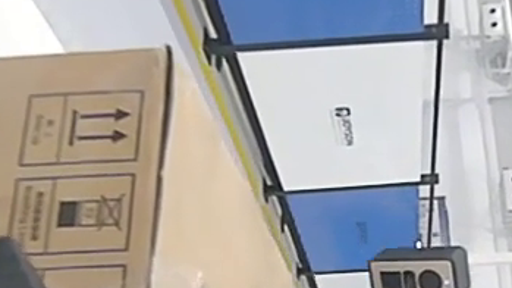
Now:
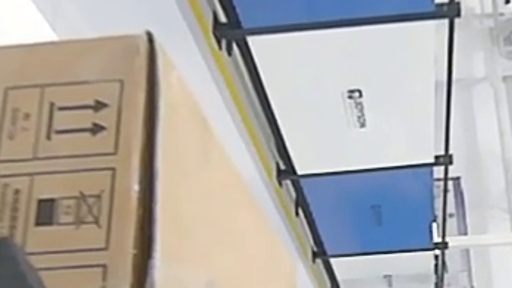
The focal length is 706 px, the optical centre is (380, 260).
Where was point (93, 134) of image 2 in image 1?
[114, 141]
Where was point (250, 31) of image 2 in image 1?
[240, 48]
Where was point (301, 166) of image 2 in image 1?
[287, 183]
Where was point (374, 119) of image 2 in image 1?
[362, 137]
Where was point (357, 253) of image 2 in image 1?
[341, 270]
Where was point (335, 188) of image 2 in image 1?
[320, 205]
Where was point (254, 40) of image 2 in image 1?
[244, 56]
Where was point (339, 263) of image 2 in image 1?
[323, 280]
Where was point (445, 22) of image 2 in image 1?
[433, 43]
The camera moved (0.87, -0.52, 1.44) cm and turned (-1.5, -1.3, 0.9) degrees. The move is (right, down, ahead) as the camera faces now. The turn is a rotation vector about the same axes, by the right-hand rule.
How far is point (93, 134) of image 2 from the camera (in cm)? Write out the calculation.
Same point in image 1: (114, 141)
Lens distortion: too large to triangulate
Depth by eye ≈ 26.3 cm
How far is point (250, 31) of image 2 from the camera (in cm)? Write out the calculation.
Same point in image 1: (240, 48)
Lens distortion: small
Without the rotation = (240, 48) rotated by (1.5, 1.3, -0.9) degrees = (252, 31)
Parallax in x = 252 - 250 = 2 px, too small to triangulate
Depth by eye ≈ 333.3 cm
